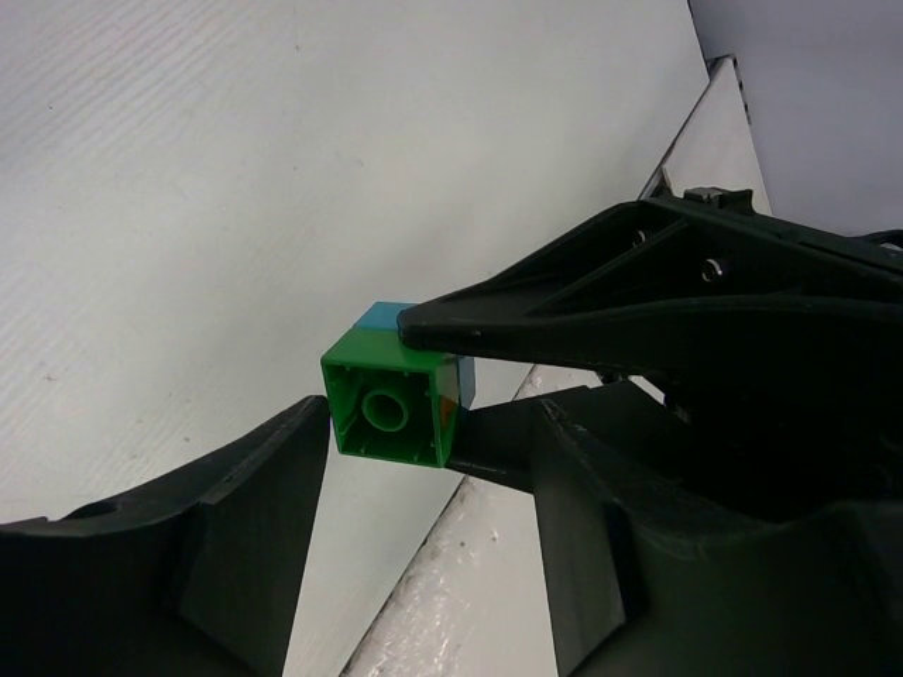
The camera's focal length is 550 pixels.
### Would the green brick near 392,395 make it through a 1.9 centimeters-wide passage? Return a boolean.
false

